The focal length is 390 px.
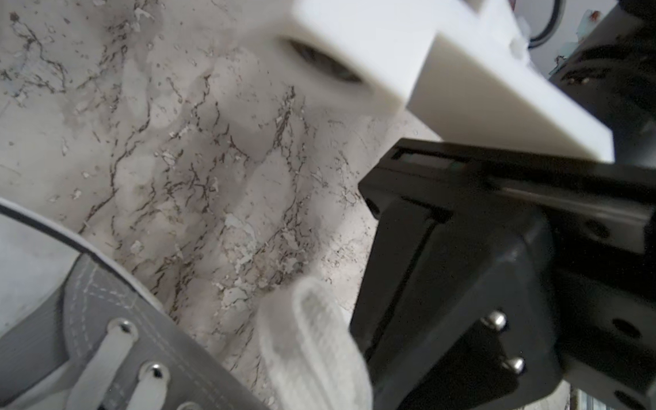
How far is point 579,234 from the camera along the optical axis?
0.322 ft

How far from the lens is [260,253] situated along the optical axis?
0.202 metres

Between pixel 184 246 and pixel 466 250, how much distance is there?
5.13 inches

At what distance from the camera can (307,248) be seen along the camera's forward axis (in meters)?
0.220

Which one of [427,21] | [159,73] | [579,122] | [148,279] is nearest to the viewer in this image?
[427,21]

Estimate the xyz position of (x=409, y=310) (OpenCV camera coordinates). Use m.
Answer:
(0.022, 0.027, 0.102)

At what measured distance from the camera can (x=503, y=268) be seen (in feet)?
0.310

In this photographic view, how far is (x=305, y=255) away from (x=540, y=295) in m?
0.136

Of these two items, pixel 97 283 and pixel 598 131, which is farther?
pixel 97 283

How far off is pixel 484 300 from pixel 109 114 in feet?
0.586

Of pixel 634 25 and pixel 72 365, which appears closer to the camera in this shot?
pixel 72 365

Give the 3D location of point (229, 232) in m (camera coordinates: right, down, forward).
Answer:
(-0.050, 0.014, 0.197)

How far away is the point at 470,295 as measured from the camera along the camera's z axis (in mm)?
94

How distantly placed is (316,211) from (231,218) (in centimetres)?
5.4

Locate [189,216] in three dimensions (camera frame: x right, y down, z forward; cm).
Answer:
(-6.7, 0.6, 18.8)

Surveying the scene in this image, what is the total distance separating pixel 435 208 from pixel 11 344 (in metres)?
0.125

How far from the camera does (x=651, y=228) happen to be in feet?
0.282

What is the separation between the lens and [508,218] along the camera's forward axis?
103 millimetres

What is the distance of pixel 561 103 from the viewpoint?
0.087 meters

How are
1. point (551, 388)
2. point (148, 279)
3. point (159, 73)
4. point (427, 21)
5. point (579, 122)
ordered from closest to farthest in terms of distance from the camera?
point (427, 21) < point (579, 122) < point (551, 388) < point (148, 279) < point (159, 73)

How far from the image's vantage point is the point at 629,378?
0.098 meters

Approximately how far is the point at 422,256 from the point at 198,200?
12.4cm

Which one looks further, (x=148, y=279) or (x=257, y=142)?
(x=257, y=142)
